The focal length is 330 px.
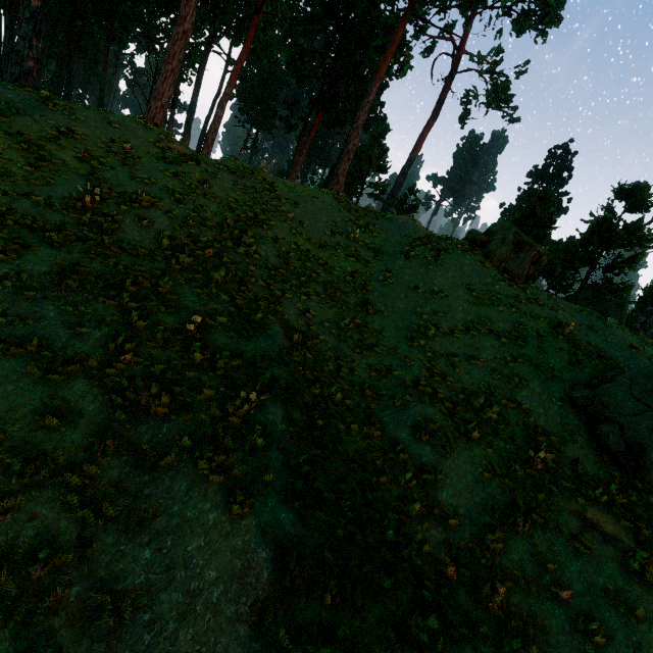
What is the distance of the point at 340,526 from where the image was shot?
7000 mm

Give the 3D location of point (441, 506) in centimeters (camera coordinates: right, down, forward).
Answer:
(302, 473, 858)

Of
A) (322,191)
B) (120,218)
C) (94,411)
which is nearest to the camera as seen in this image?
(94,411)

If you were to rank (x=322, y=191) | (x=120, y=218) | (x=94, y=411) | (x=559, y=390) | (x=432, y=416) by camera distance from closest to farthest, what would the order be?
(x=94, y=411) → (x=432, y=416) → (x=120, y=218) → (x=559, y=390) → (x=322, y=191)

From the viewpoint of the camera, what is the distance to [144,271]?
10.4 metres

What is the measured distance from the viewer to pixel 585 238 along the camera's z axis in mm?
23953

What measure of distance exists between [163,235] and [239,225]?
3.40 metres

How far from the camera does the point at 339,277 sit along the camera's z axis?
1523 centimetres

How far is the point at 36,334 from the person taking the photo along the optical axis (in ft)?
24.2

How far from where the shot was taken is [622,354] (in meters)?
15.2

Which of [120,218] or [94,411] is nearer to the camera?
[94,411]

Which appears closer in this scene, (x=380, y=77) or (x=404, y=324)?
(x=404, y=324)

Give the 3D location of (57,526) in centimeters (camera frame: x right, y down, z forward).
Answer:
(-429, 320, 521)

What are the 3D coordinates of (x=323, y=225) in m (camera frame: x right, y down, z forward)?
(-0.13, -5.27, 17.12)

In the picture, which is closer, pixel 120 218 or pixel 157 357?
pixel 157 357

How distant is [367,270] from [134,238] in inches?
387

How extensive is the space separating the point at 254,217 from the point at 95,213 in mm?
6075

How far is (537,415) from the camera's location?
11555 millimetres

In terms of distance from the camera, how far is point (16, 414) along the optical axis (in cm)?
602

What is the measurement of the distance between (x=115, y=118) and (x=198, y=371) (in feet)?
47.8

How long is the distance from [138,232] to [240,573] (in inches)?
432

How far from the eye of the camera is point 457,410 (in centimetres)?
1117

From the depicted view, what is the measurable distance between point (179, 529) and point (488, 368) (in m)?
11.5
